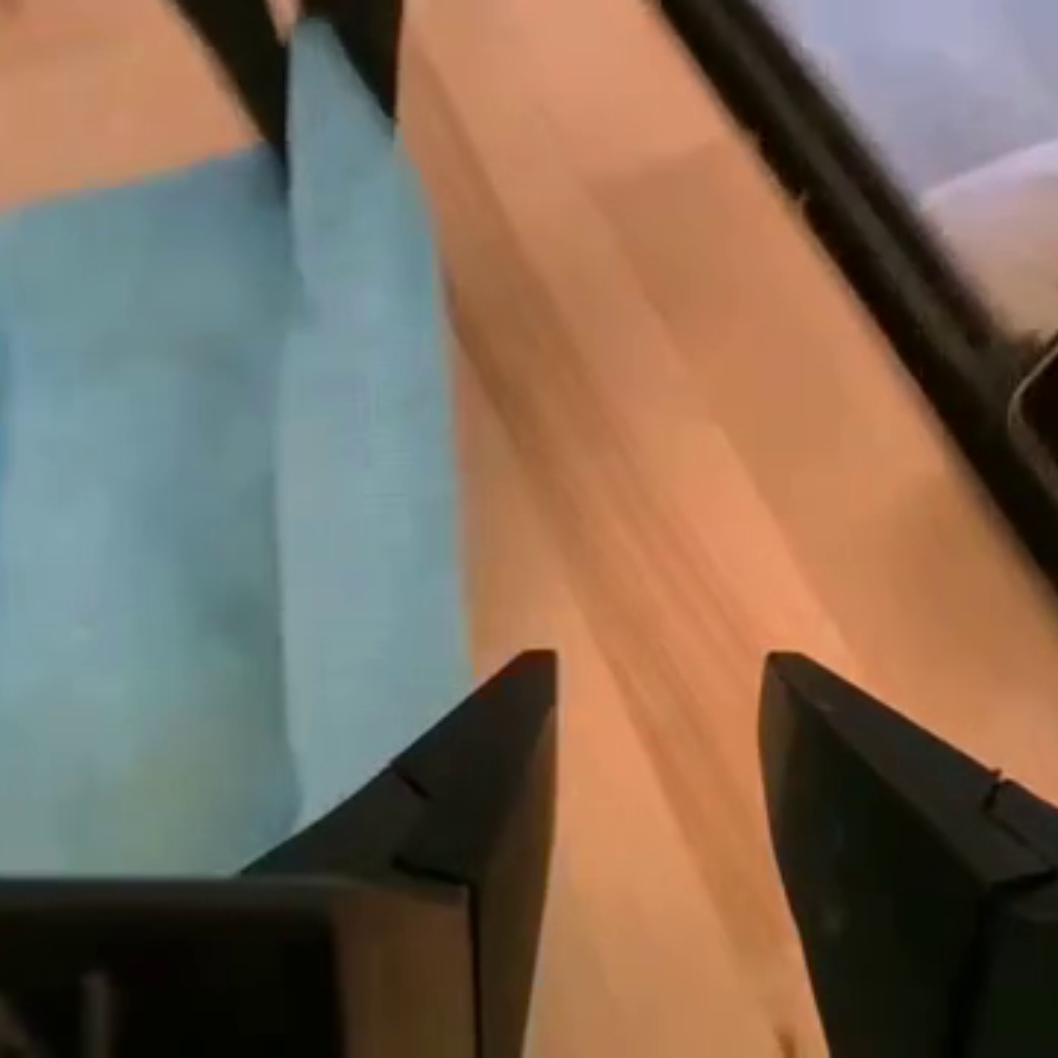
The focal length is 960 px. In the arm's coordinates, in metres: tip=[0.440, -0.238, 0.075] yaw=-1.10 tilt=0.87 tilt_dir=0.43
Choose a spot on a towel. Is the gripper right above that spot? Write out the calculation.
Towel: pixel (157, 530)
Where the gripper would land: (614, 846)
Error right in the picture ≈ -0.096 m
Error up in the picture ≈ 0.063 m
Picture right, in the arm's axes = (cos(yaw), sin(yaw)) = (cos(-1.10), sin(-1.10)) = (0.454, -0.891)
Picture up, in the arm's axes = (-sin(yaw), cos(yaw)) = (0.891, 0.454)
Move = error right × picture right + error up × picture up = -0.096 × (0.454, -0.891) + 0.063 × (0.891, 0.454) = (0.013, 0.114) m
New position = tip + move = (0.440, -0.238) + (0.013, 0.114) = (0.453, -0.124) m
Distance to move = √(0.013² + 0.114²) = 0.115 m
Lined up (within 0.02 m)? 0.115 ≥ 0.02, so no
